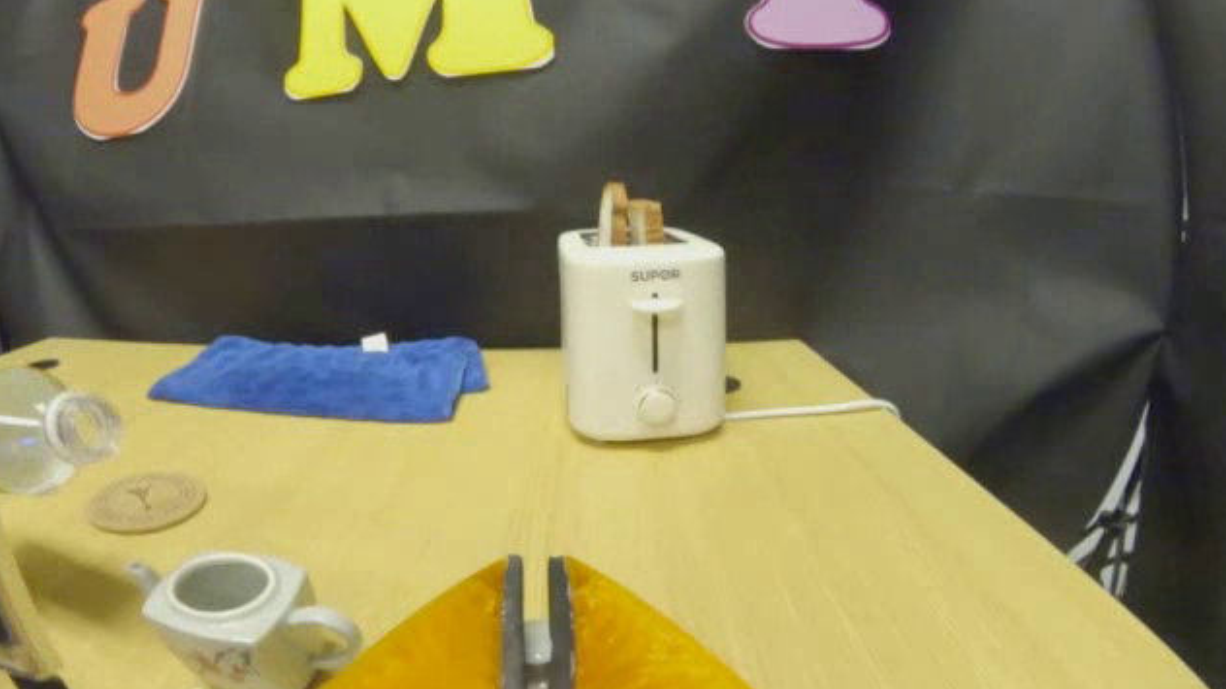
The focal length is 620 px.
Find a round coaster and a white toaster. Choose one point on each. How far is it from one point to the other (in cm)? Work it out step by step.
Round coaster: at (146, 501), depth: about 33.2 cm
White toaster: at (646, 292), depth: about 42.7 cm
Offset across the image: about 37.7 cm
Depth offset = 42.7 - 33.2 = 9.5 cm
Straight-line distance = sqrt(offset across the image^2 + depth offset^2) = sqrt(37.7^2 + 9.5^2) = 38.9 cm
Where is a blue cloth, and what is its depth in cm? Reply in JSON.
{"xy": [301, 379], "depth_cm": 58.4}
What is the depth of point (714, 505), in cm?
34.8
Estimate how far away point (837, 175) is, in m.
0.588
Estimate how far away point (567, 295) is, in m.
0.467
